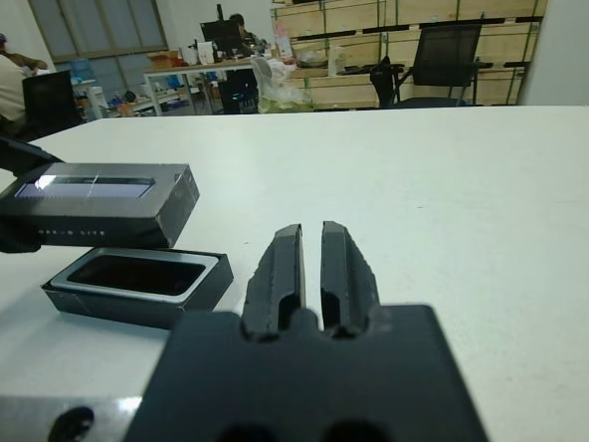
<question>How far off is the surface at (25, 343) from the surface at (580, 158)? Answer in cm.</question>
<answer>approx. 50.7 centimetres</answer>
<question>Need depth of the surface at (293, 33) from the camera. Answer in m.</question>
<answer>approx. 2.874 metres</answer>
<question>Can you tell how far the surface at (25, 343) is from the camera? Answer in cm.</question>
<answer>approx. 17.3 centimetres</answer>
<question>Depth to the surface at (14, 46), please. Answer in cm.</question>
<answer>approx. 318.2 centimetres</answer>
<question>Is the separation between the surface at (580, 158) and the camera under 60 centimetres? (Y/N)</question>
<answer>Y</answer>
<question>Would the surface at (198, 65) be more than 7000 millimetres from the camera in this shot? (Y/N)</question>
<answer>N</answer>
